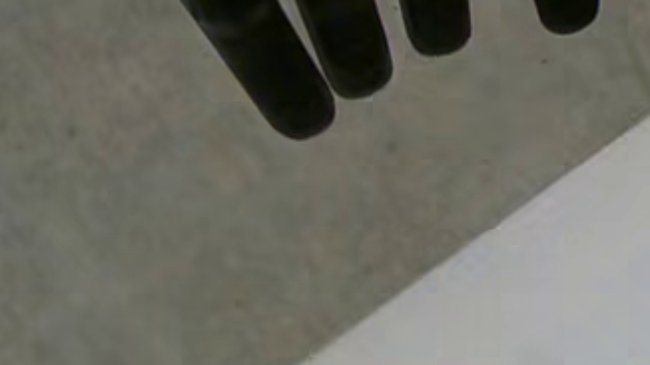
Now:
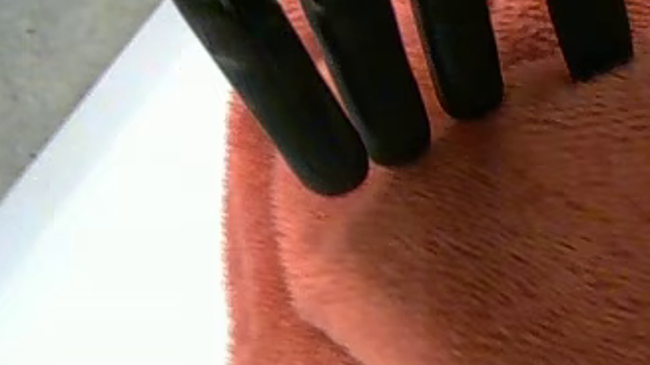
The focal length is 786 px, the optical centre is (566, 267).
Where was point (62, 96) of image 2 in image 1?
[482, 218]
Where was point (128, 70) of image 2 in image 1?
[555, 222]
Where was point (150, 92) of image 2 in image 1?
[593, 271]
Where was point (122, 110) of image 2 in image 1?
[557, 273]
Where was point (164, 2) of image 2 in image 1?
[593, 159]
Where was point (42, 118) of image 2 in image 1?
[460, 232]
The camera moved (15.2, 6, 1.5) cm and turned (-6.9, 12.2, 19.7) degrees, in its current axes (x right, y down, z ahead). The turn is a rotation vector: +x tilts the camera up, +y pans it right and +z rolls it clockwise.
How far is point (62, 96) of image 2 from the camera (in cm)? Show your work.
Same point in image 1: (482, 218)
Lens distortion: small
Without the rotation = (482, 218) rotated by (6.9, -12.2, -19.7) degrees = (278, 182)
Disparity in x = 278 − 62 = 216 px
Pixels from centre = 278 − 566 = -288 px
Depth = (focal length × move right − pixels from centre × move ahead) ÷ disparity = (786 × 15.2 − (-288) × 1.5) ÷ 216 = (11947.2 − (-432)) ÷ 216 = 12379.2 ÷ 216 = 57.3 cm
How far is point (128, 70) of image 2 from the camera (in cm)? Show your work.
Same point in image 1: (555, 222)
Lens distortion: small
Without the rotation = (555, 222) rotated by (6.9, -12.2, -19.7) degrees = (354, 161)
Disparity in x = 354 − 128 = 226 px
Pixels from centre = 354 − 566 = -212 px
Depth = (focal length × move right − pixels from centre × move ahead) ÷ disparity = (786 × 15.2 − (-212) × 1.5) ÷ 226 = (11947.2 − (-318)) ÷ 226 = 12265.2 ÷ 226 = 54.3 cm
